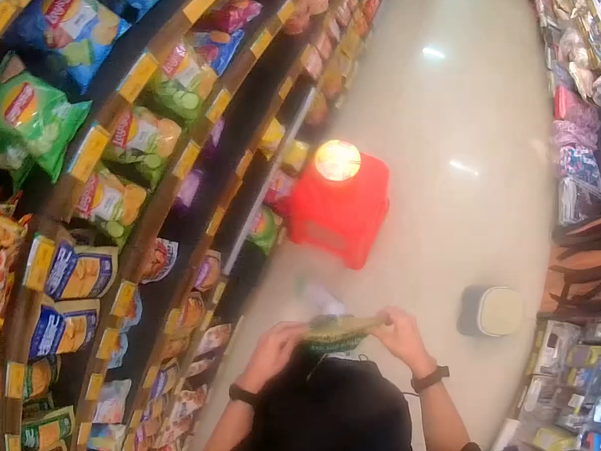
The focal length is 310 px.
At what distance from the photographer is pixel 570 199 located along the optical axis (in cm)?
122.7

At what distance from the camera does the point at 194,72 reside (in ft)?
1.865

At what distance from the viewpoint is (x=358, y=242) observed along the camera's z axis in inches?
46.79

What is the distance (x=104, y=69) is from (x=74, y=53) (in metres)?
0.364

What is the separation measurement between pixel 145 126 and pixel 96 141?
175mm

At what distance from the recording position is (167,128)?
583 mm

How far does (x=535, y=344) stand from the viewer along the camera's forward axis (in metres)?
1.204

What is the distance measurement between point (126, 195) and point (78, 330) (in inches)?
11.55

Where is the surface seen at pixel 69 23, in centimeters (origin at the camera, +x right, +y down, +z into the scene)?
(-37.3, -30.5, 30.4)

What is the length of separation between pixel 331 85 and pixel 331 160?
71.4 centimetres

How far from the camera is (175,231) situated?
85.7 centimetres

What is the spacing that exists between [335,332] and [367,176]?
609 mm

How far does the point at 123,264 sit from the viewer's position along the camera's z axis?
0.583 metres

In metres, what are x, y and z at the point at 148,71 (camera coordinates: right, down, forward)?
(-0.256, -0.249, 0.423)

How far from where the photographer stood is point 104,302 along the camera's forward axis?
0.556 metres

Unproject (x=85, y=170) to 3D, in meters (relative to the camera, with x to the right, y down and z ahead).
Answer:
(-0.327, -0.074, 0.380)

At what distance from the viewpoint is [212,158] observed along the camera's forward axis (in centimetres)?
90.0
